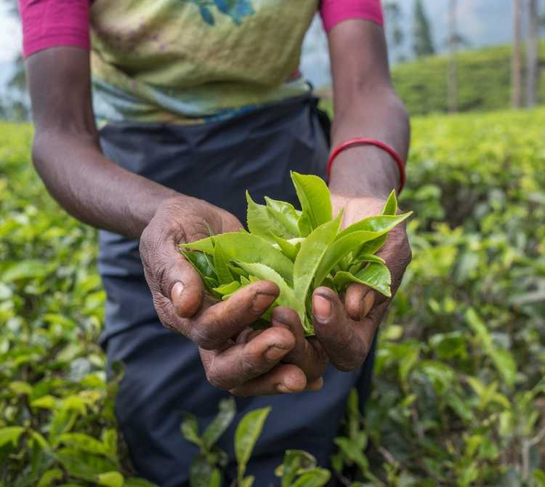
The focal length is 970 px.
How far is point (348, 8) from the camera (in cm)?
96.0
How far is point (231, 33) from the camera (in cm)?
93.7
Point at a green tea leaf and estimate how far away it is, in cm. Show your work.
Position in the image: (312, 256)
Edge pixels: (307, 331), (341, 213)
Size in pixels = sqrt((341 - 307)^2 + (331 - 213)^2) = 123 px
Actual size ≈ 8.2 cm
Depth = focal length * actual size / size in pixels = 970 * 8.2 / 123 = 64.7 cm
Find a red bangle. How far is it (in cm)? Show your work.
Position in the image: (368, 143)
Edge pixels: (335, 147), (404, 163)
Size in pixels = sqrt((404 - 335)^2 + (163 - 147)^2) = 71 px
Actual size ≈ 6.5 cm
Depth = focal length * actual size / size in pixels = 970 * 6.5 / 71 = 88.8 cm
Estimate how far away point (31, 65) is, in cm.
90.2
